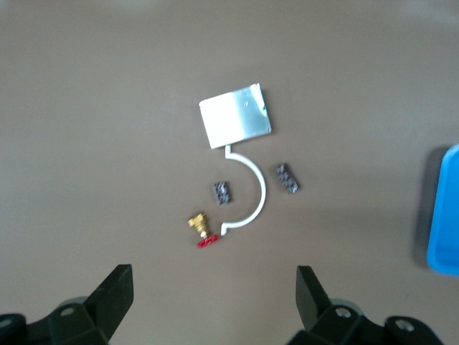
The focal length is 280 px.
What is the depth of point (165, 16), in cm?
60.2
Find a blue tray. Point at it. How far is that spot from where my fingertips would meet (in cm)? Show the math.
Where the fingertips would meet: pixel (214, 280), depth ≈ 16.4 cm
Blue tray: pixel (443, 242), depth ≈ 58.4 cm
Ahead = object depth − fingertip depth = 58.4 − 16.4 = 42.0 cm
Right of the fingertips ≈ 45.9 cm
Down from the fingertips ≈ 7.9 cm
Straight-line distance = √(ahead² + right² + down²) = √(42.0² + 45.9² + 7.9²) = 62.7 cm
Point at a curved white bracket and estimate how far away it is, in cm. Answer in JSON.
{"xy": [230, 154], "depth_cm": 59.7}
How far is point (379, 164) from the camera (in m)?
0.584
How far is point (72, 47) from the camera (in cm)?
63.5
